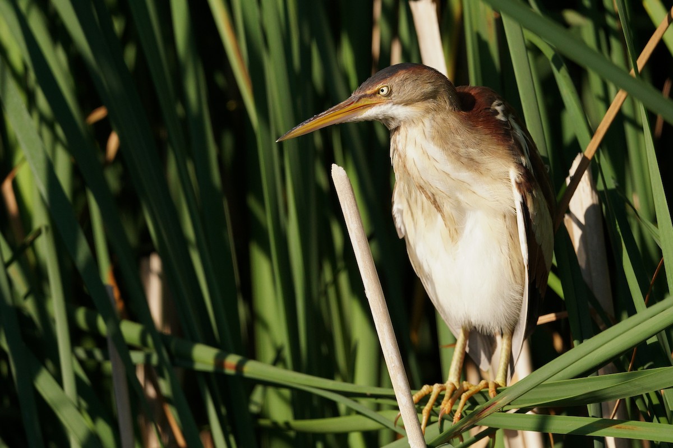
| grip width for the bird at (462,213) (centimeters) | 8.0 |
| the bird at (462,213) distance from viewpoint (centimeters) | 50.2 |
